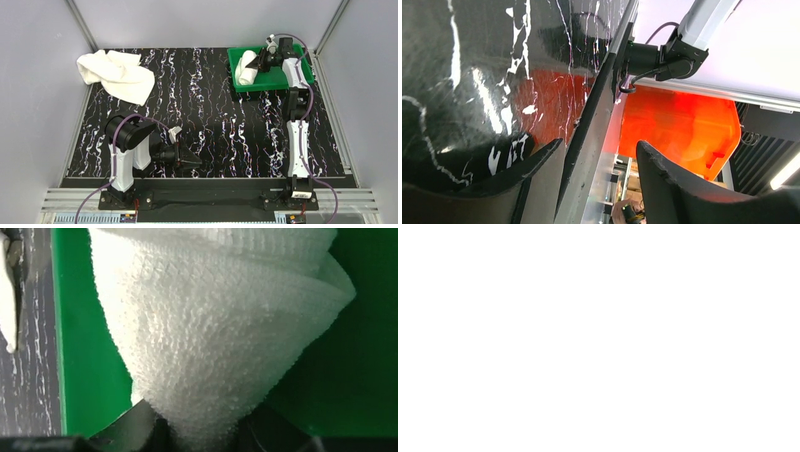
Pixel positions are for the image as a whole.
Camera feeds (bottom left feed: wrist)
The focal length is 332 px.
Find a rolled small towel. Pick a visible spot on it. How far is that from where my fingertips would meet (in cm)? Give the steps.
Where the fingertips would meet: pixel (203, 375), depth ≈ 14.9 cm
Rolled small towel: pixel (213, 311), depth ≈ 7.5 cm
Forward = object depth - fingertip depth = 7.5 - 14.9 = -7.4 cm
Right of the fingertips ≈ 0.3 cm
Down from the fingertips ≈ -2.4 cm
Straight-line distance = √(forward² + right² + down²) = √((-7.4)² + 0.3² + (-2.4)²) = 7.8 cm
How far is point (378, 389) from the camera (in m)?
0.120
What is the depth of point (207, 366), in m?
0.082
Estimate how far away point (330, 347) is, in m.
0.131
